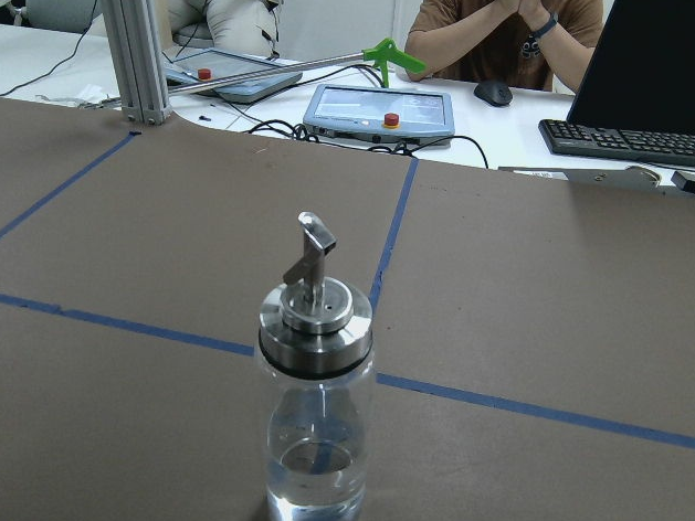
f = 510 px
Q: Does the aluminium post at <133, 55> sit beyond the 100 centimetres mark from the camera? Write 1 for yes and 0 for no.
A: 0
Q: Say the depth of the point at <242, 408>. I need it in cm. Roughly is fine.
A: The depth is 38 centimetres.
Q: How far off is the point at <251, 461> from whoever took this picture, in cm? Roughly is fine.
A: The point at <251, 461> sits about 35 centimetres away.
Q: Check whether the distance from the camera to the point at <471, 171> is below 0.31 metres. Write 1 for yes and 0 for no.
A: 0
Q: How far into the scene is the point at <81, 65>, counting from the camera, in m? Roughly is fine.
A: Roughly 1.25 metres.
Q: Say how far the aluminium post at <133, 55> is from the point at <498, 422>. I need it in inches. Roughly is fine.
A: It's about 25 inches.
